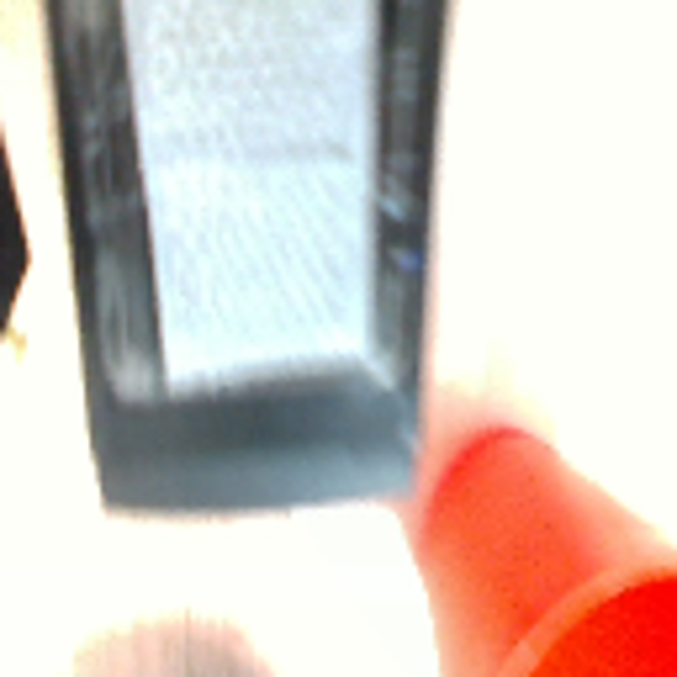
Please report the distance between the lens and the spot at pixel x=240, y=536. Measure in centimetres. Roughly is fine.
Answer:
22 cm
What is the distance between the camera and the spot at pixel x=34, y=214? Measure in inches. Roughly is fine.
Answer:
8 in
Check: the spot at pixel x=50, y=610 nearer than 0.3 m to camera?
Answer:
yes
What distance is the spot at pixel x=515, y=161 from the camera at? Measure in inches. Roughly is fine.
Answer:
8 in
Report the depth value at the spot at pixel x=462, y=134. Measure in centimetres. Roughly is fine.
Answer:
20 cm
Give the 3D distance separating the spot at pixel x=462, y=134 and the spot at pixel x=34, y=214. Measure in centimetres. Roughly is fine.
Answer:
13 cm
